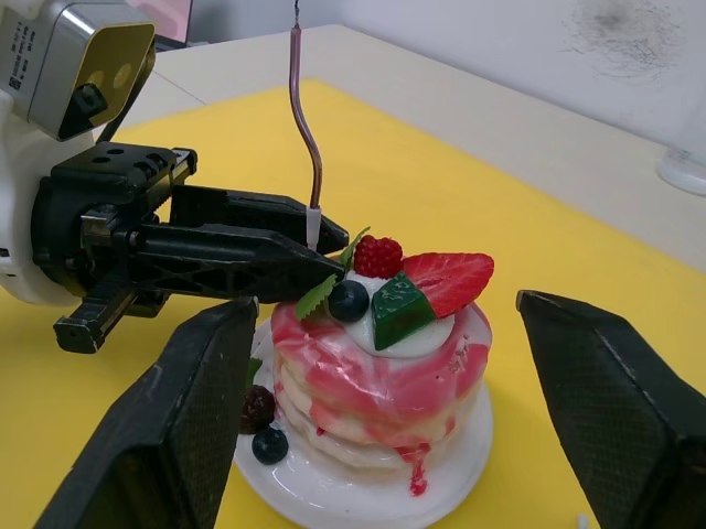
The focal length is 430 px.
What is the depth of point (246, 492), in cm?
17.3
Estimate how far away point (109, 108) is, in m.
0.142
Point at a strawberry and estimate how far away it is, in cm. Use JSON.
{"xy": [452, 280], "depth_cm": 15.2}
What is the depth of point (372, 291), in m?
0.150
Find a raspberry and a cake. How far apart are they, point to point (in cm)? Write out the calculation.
Raspberry: at (378, 258), depth ≈ 15.7 cm
Cake: at (381, 355), depth ≈ 14.3 cm
Gap in the image plane ≈ 3.3 cm
Depth gap = 15.7 − 14.3 = 1.4 cm
Straight-line distance = √(gap in the image plane² + depth gap²) = √(3.3² + 1.4²) = 3.6 cm
